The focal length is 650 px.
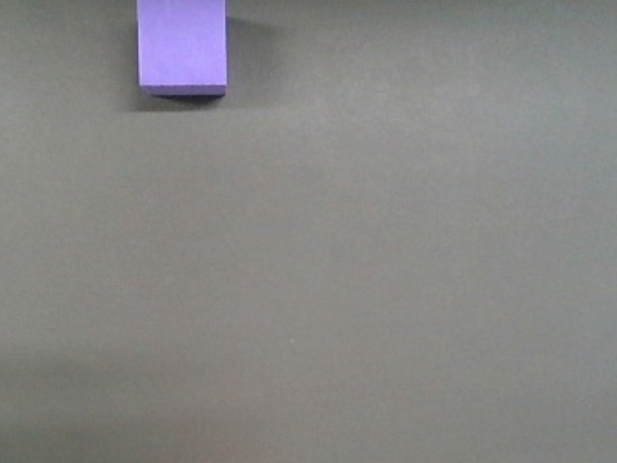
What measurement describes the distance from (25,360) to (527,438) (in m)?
0.444

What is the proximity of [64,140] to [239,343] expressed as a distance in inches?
8.60

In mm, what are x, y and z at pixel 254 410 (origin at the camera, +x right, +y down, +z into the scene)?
(-47, 155, 545)

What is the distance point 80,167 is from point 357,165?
224 mm

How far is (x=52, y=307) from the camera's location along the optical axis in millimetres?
515

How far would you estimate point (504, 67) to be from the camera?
549 millimetres

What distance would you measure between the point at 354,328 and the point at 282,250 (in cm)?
9.1

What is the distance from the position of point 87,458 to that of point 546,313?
0.416m

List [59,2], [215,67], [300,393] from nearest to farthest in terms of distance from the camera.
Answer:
[215,67]
[59,2]
[300,393]

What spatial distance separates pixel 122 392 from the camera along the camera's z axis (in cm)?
52.8

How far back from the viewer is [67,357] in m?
0.520

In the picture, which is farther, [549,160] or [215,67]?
[549,160]

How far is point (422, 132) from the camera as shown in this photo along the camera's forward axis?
0.545m

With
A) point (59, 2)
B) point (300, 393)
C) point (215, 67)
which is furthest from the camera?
point (300, 393)

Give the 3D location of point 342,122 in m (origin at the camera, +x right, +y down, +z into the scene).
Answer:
(0.026, -0.087, 0.535)

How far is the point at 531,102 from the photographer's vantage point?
1.818 feet

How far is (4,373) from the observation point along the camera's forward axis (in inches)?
20.23

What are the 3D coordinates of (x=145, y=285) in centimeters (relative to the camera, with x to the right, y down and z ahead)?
(-13.5, 4.5, 52.4)

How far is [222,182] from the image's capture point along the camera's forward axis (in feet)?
1.727

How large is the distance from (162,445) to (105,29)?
0.346 metres

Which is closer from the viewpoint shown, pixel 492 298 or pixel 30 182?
pixel 30 182

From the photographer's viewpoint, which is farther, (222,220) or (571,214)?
(571,214)

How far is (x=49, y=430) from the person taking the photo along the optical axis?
0.522 meters
